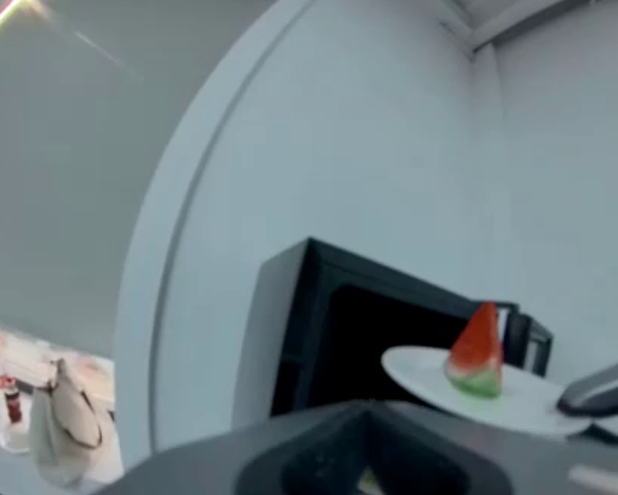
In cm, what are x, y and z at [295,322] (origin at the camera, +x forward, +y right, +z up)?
(19.5, -1.3, -6.5)

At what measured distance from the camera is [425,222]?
0.699 metres

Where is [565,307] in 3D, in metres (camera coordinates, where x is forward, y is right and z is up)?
(0.381, 0.721, -0.141)

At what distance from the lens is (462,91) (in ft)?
3.033

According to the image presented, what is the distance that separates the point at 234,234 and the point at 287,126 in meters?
0.330

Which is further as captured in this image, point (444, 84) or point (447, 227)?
point (444, 84)

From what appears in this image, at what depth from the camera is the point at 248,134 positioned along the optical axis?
599mm

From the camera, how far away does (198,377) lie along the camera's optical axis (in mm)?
474

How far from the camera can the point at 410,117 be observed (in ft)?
2.516

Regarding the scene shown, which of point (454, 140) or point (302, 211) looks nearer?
point (302, 211)

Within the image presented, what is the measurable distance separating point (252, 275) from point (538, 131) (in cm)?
116.6

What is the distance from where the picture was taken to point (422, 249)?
678 mm

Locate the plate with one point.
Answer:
[442, 380]

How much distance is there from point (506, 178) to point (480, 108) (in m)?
0.500

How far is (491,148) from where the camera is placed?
2.590ft

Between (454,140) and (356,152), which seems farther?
(454,140)

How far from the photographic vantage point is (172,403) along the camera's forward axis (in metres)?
0.448

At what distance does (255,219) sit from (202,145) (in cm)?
23.1
